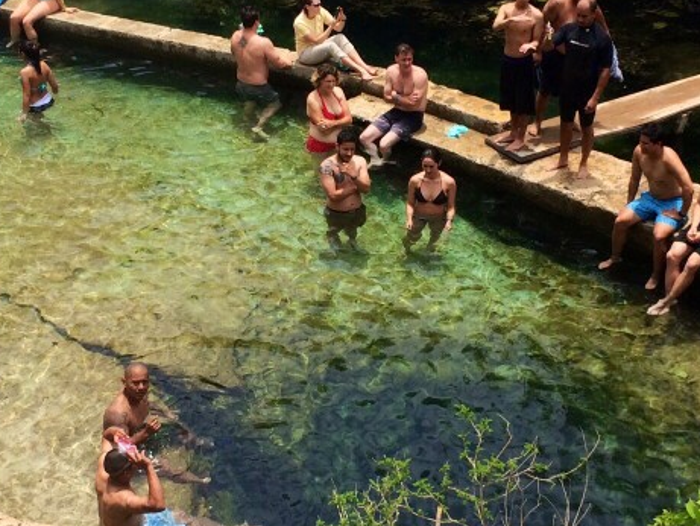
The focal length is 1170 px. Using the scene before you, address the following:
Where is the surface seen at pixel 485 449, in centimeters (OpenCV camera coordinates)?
(95, 131, 819)

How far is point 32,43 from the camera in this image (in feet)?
42.9

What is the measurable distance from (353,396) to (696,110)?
6067 mm

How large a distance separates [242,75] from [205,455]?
6239 millimetres

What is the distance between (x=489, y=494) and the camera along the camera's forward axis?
8.00m

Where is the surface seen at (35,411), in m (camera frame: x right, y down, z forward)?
(-2.35, 1.11, 8.83)

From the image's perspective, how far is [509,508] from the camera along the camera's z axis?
7886mm

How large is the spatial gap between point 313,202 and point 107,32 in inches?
199

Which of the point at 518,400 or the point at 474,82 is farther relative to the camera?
the point at 474,82

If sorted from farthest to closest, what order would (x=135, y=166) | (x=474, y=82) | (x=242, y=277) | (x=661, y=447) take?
1. (x=474, y=82)
2. (x=135, y=166)
3. (x=242, y=277)
4. (x=661, y=447)

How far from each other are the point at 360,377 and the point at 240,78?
18.3ft

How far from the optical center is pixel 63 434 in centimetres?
860

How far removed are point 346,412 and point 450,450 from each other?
86 cm

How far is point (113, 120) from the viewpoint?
13.4 m

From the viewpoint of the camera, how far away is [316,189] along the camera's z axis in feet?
38.8

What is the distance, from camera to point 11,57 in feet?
49.5

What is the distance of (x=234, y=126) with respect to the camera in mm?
13263

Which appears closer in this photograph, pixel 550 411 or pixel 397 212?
pixel 550 411

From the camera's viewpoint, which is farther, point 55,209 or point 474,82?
point 474,82

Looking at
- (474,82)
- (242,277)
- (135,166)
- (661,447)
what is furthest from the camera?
(474,82)

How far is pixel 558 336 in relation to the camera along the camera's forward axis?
9496mm

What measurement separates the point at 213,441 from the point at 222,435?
3.6 inches

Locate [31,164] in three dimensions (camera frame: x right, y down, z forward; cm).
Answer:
(-333, -102, 1233)
